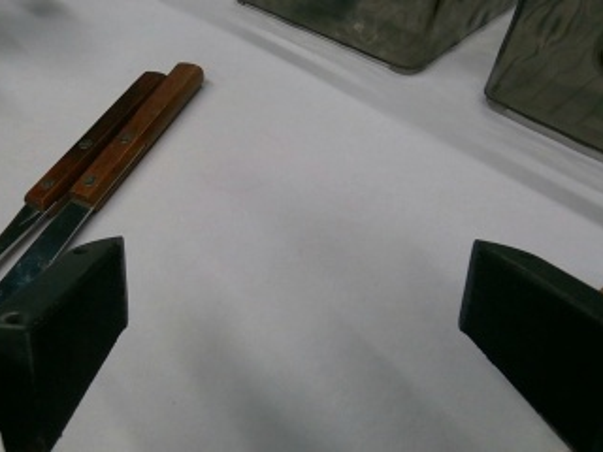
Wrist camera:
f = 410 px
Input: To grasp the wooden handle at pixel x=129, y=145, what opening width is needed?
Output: 1.5 cm
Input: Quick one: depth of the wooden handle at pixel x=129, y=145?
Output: 18.5 cm
